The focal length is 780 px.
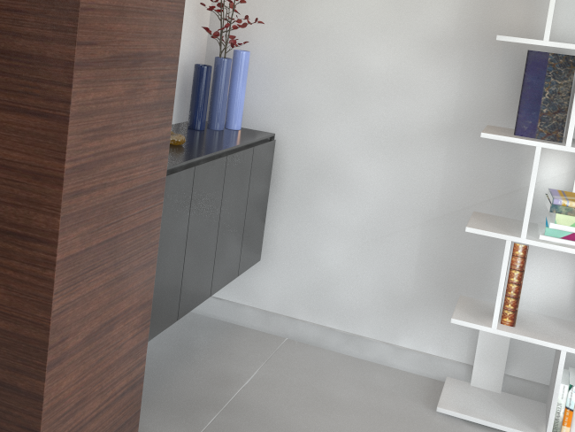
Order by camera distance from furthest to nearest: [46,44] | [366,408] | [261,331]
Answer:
[261,331] > [366,408] > [46,44]

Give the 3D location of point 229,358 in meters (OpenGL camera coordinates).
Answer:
(-0.24, -0.59, -3.36)

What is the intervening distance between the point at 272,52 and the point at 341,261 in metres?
0.97

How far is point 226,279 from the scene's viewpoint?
10.5 ft

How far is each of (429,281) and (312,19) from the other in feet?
4.01

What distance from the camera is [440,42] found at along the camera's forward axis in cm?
317

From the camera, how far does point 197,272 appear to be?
2.89 m

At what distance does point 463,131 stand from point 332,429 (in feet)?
4.16

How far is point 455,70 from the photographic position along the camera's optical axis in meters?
3.18

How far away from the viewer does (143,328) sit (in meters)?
2.46

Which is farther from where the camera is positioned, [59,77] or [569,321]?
[569,321]

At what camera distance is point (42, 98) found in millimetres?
1825

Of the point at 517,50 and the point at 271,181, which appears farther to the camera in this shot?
the point at 271,181

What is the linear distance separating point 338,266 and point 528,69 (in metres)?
1.19

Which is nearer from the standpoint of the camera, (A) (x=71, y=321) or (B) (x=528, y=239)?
(A) (x=71, y=321)

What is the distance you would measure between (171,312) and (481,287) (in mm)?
1335

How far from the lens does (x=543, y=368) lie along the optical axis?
3.32 meters

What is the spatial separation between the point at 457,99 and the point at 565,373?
112cm

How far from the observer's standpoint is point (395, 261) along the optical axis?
342 centimetres

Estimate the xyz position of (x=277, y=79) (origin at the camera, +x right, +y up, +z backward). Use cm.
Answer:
(-4, 60, -342)

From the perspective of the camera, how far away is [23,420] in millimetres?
2023

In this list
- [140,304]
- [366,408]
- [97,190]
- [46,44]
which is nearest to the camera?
[46,44]

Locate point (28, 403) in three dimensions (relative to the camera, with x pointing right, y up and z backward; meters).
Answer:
(-0.65, -0.47, -2.01)
